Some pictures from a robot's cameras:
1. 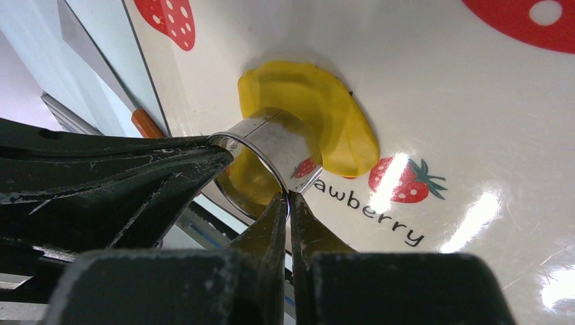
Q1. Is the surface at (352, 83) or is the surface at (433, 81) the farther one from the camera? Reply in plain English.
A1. Farther: the surface at (352, 83)

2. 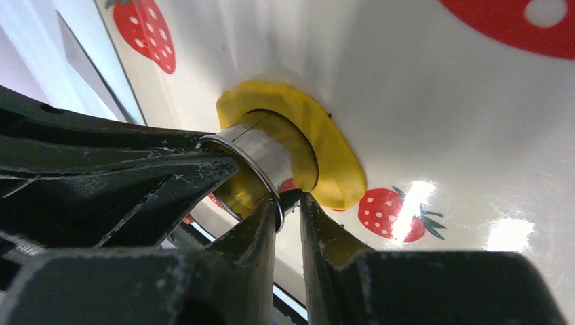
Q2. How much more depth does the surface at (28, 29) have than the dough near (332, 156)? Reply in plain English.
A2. The surface at (28, 29) is farther by 24.4 centimetres.

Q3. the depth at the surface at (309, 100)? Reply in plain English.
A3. It's 12.9 centimetres away.

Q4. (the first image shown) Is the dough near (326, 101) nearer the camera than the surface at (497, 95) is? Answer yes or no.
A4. no

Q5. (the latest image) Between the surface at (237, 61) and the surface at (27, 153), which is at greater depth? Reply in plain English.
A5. The surface at (237, 61) is deeper.

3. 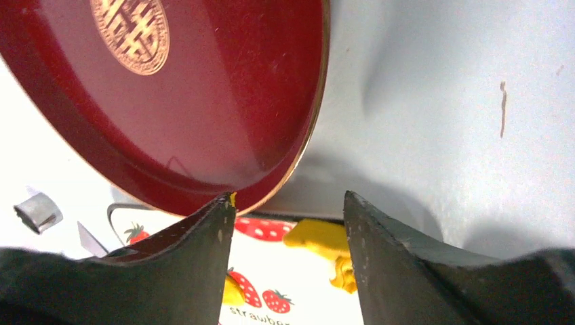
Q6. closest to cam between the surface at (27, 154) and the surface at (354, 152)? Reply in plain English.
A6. Looks like the surface at (354, 152).

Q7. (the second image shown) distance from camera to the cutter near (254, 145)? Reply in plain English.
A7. Roughly 13.3 centimetres.

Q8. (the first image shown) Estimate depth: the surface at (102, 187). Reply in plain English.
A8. Maybe 13.0 centimetres.

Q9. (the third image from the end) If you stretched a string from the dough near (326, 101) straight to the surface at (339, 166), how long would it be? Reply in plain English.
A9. Close to 4.3 centimetres.

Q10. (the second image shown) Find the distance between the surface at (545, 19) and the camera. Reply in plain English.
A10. Roughly 6.9 centimetres from the viewpoint.

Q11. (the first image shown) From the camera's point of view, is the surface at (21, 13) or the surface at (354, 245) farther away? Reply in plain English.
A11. The surface at (21, 13), I'd say.

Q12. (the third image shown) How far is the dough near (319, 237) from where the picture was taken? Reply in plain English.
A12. Depth: 17.7 centimetres.

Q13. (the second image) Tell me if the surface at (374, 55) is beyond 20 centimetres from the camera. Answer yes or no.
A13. no

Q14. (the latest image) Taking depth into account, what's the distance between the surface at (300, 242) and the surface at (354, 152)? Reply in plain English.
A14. Close to 6.4 centimetres.

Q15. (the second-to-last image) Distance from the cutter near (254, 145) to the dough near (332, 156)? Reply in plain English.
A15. Estimated: 3.6 centimetres.

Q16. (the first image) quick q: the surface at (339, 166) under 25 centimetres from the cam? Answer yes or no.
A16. yes

